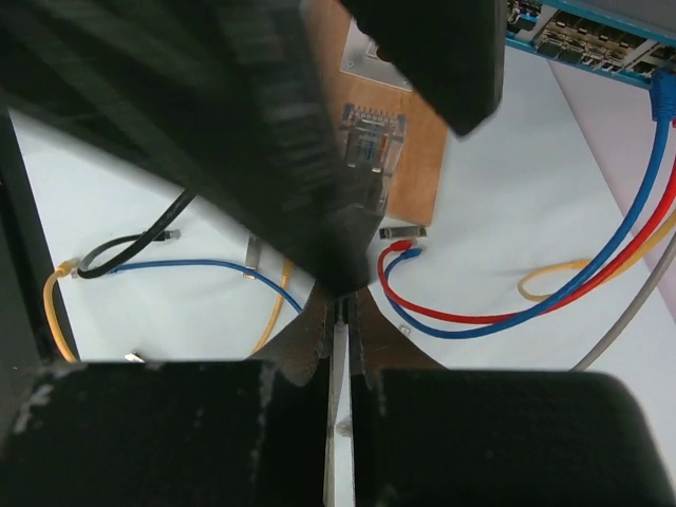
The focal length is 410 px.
How far away from the viewer does the spot at (214, 266) sit? Answer in centimetres. Number only.
50.2
Report the depth value at the spot at (396, 316). Answer in centimetres. Number only.
52.0
How far would I have to move to get from the spot at (396, 316) to the spot at (517, 139) in a straight line? Answer in centimetres. Number only.
33.0
Tell me the distance from the viewpoint to the spot at (87, 428). Answer in centimetres. Number only.
3.4
Quick one: depth of the spot at (457, 223)? Answer in centimetres. Number only.
56.6
How far away from the viewer does the spot at (517, 139) sit? Answer in centimetres. Number only.
61.5
Please report the distance between the lens and the spot at (614, 160). Answer in centimetres. Number only.
58.4
I'd like the distance from the camera to the spot at (594, 323). Answer in centimetres. Number only.
56.1
